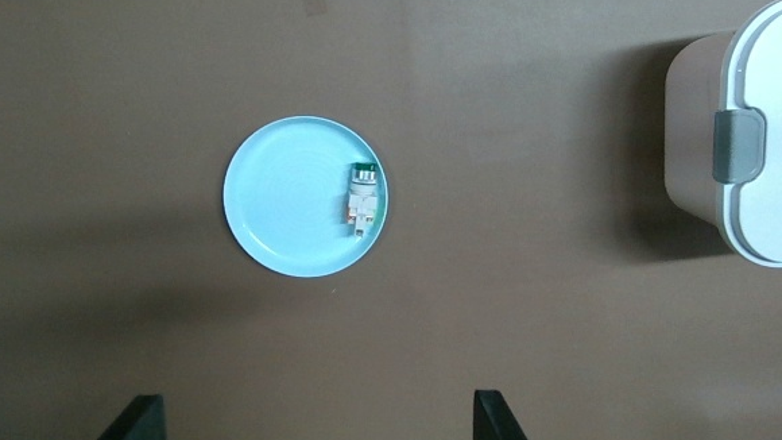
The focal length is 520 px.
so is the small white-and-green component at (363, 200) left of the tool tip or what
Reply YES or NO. NO.
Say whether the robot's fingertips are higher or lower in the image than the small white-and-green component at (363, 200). In the image, the robot's fingertips appear lower than the small white-and-green component at (363, 200).
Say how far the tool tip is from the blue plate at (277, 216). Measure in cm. The gap from the gripper tips to the blue plate at (277, 216) is around 44.7 cm.
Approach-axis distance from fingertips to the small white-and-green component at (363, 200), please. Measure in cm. Along the gripper's pointing direction, the small white-and-green component at (363, 200) lies ahead of the fingertips by 41.0 cm.
